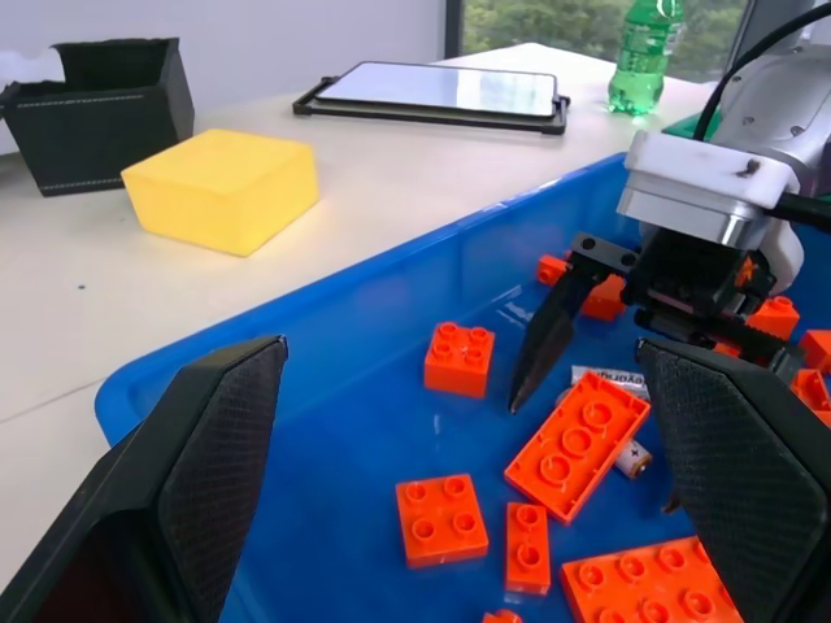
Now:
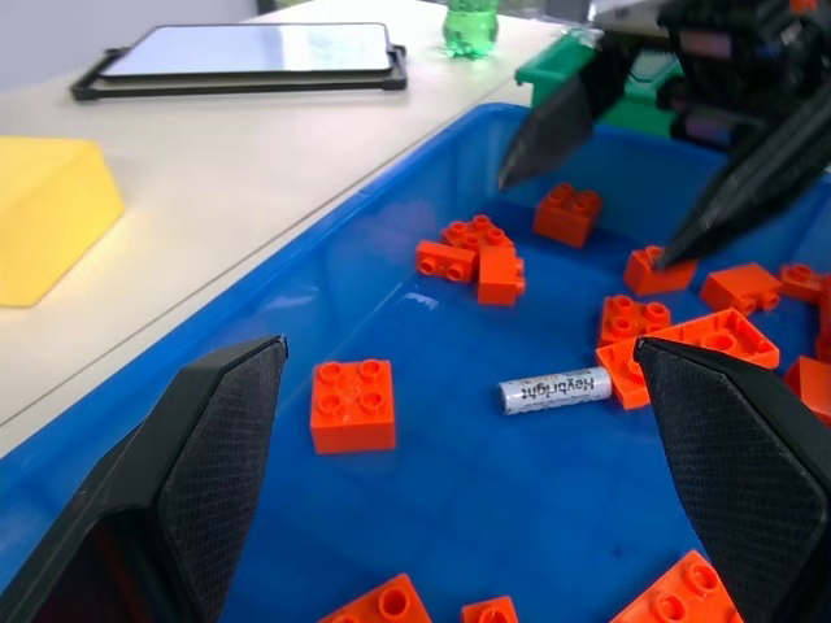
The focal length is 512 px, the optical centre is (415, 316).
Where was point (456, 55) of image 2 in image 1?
[617, 110]
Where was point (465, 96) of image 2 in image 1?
[616, 147]
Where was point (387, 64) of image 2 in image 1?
[550, 111]
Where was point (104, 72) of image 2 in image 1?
[319, 94]
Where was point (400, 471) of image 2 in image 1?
[484, 415]
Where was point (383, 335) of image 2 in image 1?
[495, 320]
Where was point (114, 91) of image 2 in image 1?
[324, 110]
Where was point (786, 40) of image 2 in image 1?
out of view
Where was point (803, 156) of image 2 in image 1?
out of view
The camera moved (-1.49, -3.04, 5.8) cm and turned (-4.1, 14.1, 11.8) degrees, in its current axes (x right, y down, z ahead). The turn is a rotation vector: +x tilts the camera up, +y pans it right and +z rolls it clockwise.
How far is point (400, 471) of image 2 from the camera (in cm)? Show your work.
Same point in image 1: (484, 415)
Lens distortion: small
Without the rotation = (484, 415) rotated by (4.1, -14.1, -11.8) degrees = (373, 374)
Shift in y = 374 - 471 = -97 px
Pixels from centre = 374 - 316 = 58 px
Depth = (focal length × move down - pixels from centre × move ahead) / shift = (512 × (-3.04) - 58 × 5.8) / (-97) = (-1556.48 - 336.4) / (-97) = -1892.88 / (-97) = 19.5 cm
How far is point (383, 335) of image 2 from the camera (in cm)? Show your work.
Same point in image 1: (495, 320)
Lens distortion: small
Without the rotation = (495, 320) rotated by (4.1, -14.1, -11.8) degrees = (364, 280)
Shift in y = 280 - 335 = -55 px
Pixels from centre = 280 - 316 = -36 px
Depth = (focal length × move down - pixels from centre × move ahead) / shift = (512 × (-3.04) - (-36) × 5.8) / (-55) = (-1556.48 - (-208.8)) / (-55) = -1347.68 / (-55) = 24.5 cm
